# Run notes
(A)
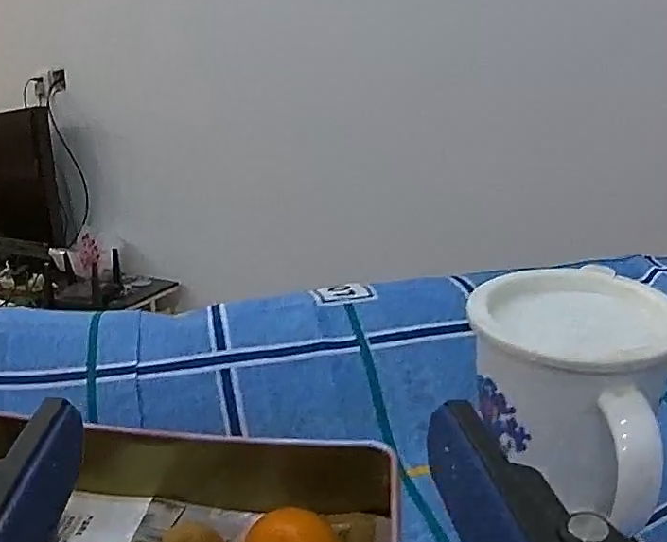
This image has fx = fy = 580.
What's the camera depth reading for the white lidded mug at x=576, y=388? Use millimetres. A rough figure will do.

Approximately 198 mm

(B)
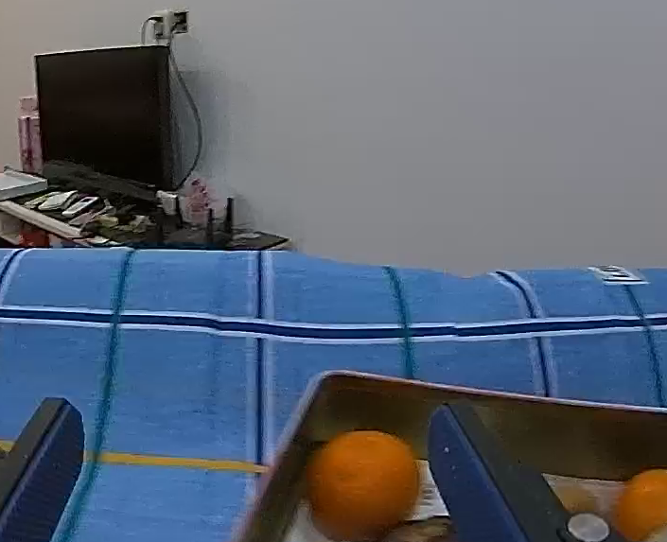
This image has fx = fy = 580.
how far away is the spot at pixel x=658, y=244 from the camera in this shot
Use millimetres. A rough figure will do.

Approximately 1085 mm

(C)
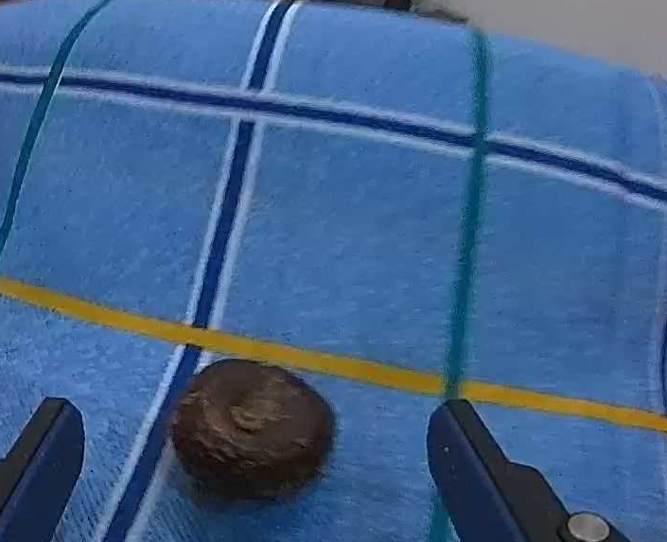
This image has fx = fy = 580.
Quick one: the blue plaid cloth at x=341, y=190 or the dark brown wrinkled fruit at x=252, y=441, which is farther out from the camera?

The blue plaid cloth

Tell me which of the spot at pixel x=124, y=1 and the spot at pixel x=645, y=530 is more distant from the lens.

The spot at pixel x=124, y=1

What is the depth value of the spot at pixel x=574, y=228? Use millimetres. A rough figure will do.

Approximately 185 mm

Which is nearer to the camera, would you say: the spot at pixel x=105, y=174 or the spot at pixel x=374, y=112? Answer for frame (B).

The spot at pixel x=374, y=112

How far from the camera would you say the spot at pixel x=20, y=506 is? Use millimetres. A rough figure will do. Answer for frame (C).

Approximately 75 mm

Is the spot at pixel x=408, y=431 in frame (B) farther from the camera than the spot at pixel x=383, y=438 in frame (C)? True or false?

True

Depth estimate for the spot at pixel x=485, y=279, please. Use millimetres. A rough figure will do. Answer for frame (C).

Approximately 182 mm

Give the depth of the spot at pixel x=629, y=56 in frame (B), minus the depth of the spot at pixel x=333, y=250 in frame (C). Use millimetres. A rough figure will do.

834 mm

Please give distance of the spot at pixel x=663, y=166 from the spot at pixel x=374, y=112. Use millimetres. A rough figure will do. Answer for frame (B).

Approximately 698 mm

